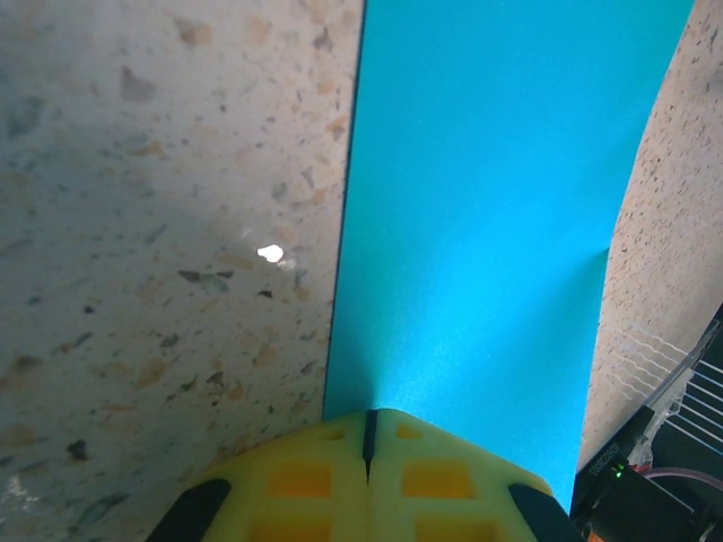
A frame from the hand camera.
less depth (pixel [665, 43] vs pixel [663, 212]): Pixel [665, 43].
distance from pixel [408, 442] to the paper at [486, 226]: 4.3 cm.
distance from camera to pixel [574, 182]: 10.4 cm.
the paper at [486, 226] depth estimate: 8.7 cm.
Euclidean pixel [216, 367]–pixel [663, 212]: 17.8 cm.
sensor-to-pixel [408, 442] distance: 7.4 cm.
pixel [258, 375] distance from viewpoint: 6.7 cm.
